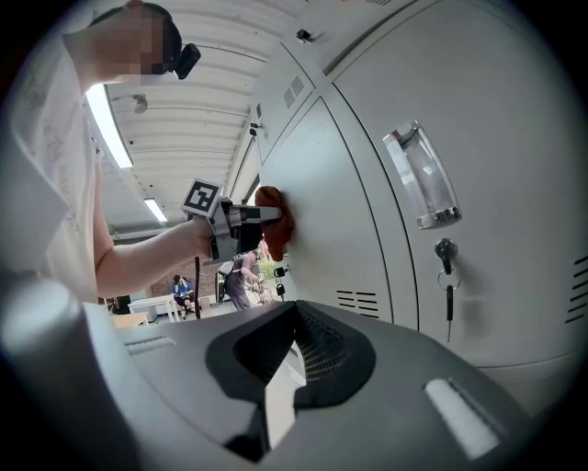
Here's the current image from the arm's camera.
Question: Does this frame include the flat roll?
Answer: No

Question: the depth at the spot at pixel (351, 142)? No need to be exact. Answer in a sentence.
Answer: From the lens, the spot at pixel (351, 142) is about 6 inches away.

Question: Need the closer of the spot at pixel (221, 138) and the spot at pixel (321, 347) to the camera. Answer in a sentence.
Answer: Checking the spot at pixel (221, 138) against the spot at pixel (321, 347), the one with less depth is the spot at pixel (321, 347).

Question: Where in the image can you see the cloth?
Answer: (277, 218)

